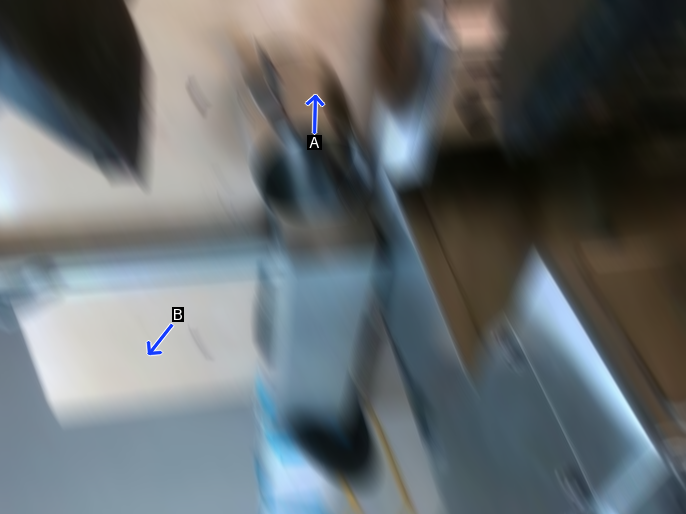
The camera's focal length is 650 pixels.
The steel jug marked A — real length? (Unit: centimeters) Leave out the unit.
11.3

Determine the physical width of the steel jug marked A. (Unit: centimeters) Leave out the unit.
6.7

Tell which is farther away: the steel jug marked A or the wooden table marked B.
wooden table

